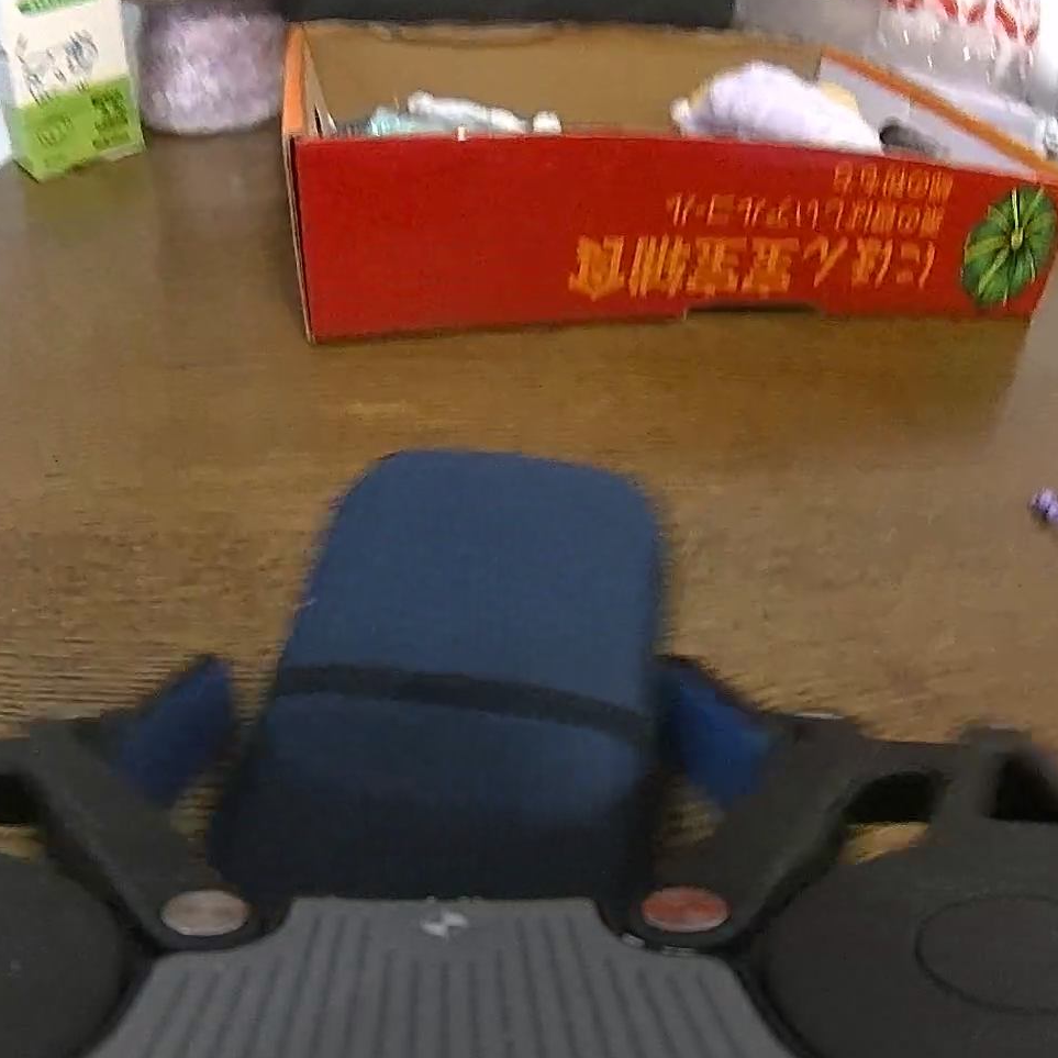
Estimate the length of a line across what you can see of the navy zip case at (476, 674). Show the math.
True size ≈ 6.8 cm
Edge pixels: (274, 676), (666, 673)
Size in the image = √((666 - 274)² + (676 - 673)²) = 392 px
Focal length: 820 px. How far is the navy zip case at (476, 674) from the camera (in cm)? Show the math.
Depth = focal length × true size / size in the image = 820 × 6.8 / 392 = 14.2 cm
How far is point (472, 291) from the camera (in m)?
0.260
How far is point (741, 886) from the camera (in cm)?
6.3
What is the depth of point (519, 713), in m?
0.128
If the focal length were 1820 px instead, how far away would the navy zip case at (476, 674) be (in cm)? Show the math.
Depth = focal length × true size / size in the image = 1820 × 6.8 / 392 = 31.6 cm
